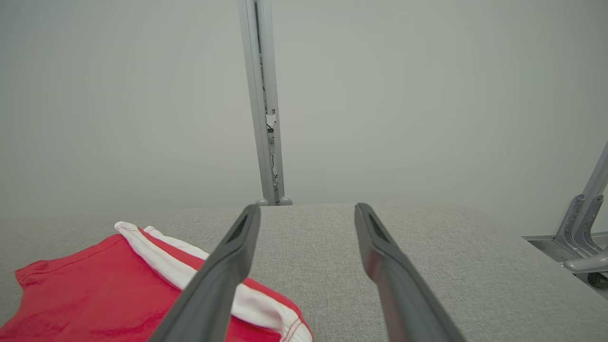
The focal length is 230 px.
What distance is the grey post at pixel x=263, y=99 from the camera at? 24.5 in
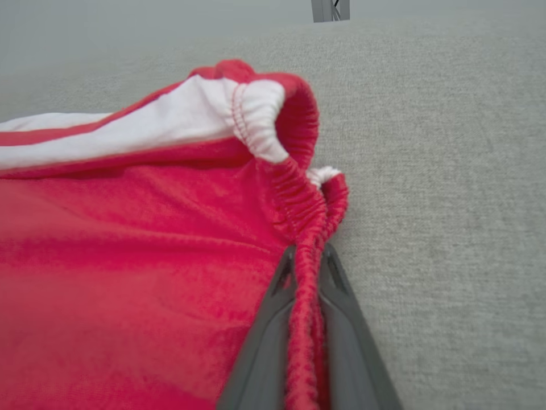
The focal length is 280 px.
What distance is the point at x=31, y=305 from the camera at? 4.2 in
